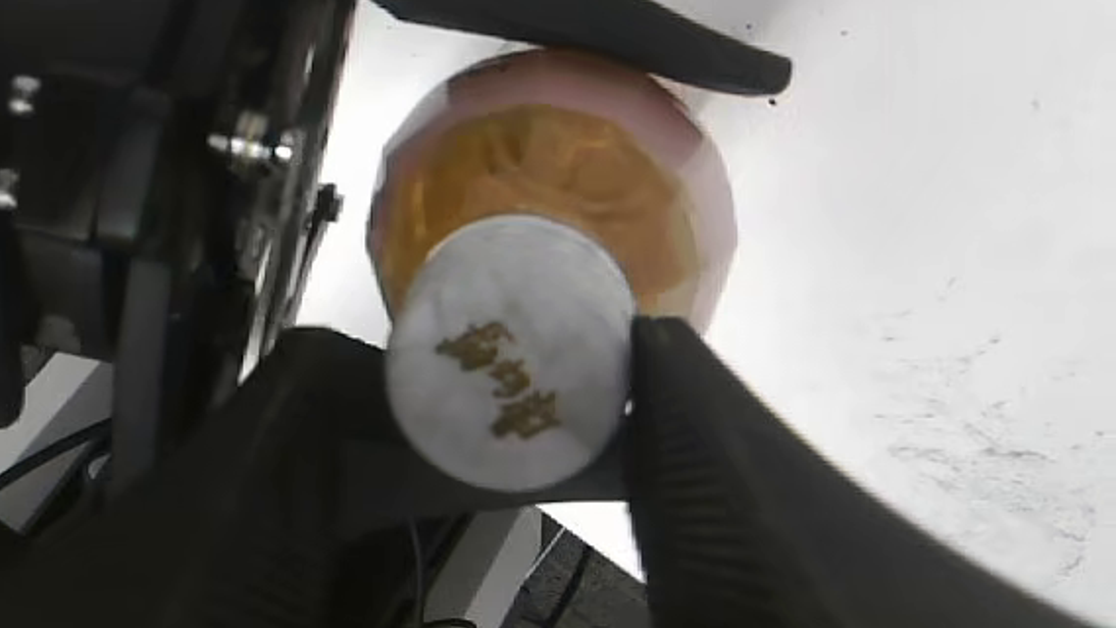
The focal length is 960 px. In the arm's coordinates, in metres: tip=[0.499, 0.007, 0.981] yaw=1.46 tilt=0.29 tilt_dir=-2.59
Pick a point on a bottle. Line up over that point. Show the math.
Bottle: pixel (552, 205)
Going straight down, the gripper lands at: (483, 396)
Offset right in the picture: about 0.006 m
Offset up in the picture: about 0.020 m
Picture right, in the arm's axes = (cos(yaw), sin(yaw)) = (cos(1.46), sin(1.46)) = (0.111, 0.994)
Picture up, in the arm's axes = (-sin(yaw), cos(yaw)) = (-0.994, 0.111)
Move = offset right * picture right + offset up * picture up = 0.006 * (0.111, 0.994) + 0.020 * (-0.994, 0.111) = (-0.019, 0.008) m
Target = tip + move = (0.499, 0.007) + (-0.019, 0.008) = (0.480, 0.015) m
Distance to move = sqrt((-0.019)^2 + 0.008^2) = 0.021 m
Lined up to begin with (within 0.02 m)? 0.021 >= 0.02, so no
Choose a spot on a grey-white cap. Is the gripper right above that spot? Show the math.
Grey-white cap: pixel (512, 328)
Going straight down, the gripper lands at: (483, 396)
Offset right in the picture: about 0.005 m
Offset up in the picture: about 0.013 m
Picture right, in the arm's axes = (cos(yaw), sin(yaw)) = (cos(1.46), sin(1.46)) = (0.111, 0.994)
Picture up, in the arm's axes = (-sin(yaw), cos(yaw)) = (-0.994, 0.111)
Move = offset right * picture right + offset up * picture up = 0.005 * (0.111, 0.994) + 0.013 * (-0.994, 0.111) = (-0.012, 0.006) m
Target = tip + move = (0.499, 0.007) + (-0.012, 0.006) = (0.487, 0.013) m
Distance to move = sqrt((-0.012)^2 + 0.006^2) = 0.013 m
Lined up (within 0.02 m)? 0.013 < 0.02, so yes
